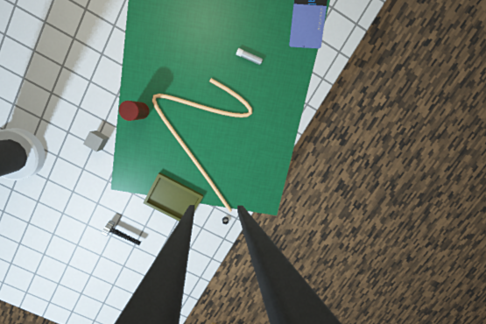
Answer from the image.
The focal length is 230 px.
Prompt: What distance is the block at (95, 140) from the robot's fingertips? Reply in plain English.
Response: approx 31.5 cm

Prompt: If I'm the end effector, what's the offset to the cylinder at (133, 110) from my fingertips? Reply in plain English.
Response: Move the gripper 11.5 cm to the left, 6.9 cm up and 20.6 cm forward.

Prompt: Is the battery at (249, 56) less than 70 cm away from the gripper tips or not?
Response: yes

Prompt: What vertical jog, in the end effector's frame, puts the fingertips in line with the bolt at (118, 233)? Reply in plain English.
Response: About 15.4 cm down.

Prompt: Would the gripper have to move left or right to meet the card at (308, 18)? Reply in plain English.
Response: Should be right.

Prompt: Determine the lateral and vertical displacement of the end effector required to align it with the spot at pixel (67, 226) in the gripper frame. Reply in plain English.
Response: Jog 27.6 cm to the left and 14.8 cm down.

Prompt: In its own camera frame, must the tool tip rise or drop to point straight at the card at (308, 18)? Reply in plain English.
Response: In the picture, up.

